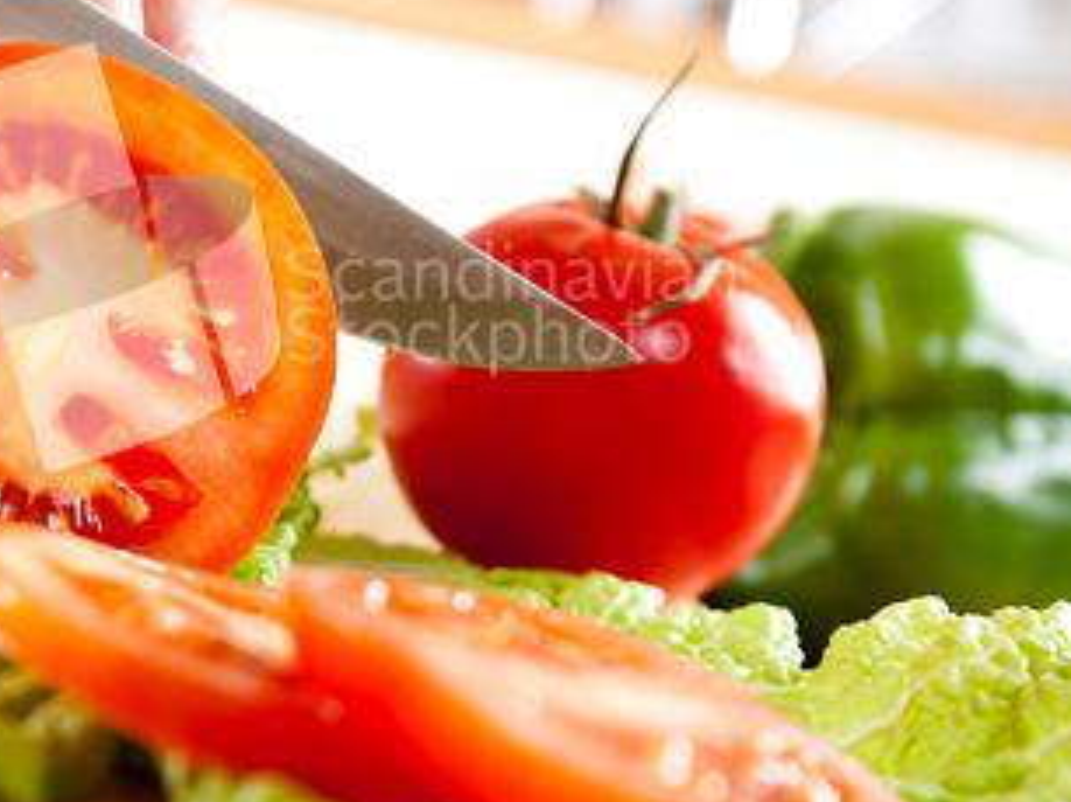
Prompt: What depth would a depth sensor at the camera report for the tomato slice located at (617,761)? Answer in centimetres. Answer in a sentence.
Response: The tomato slice located at (617,761) sits about 23.6 cm away.

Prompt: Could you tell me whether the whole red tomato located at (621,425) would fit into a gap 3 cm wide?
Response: no

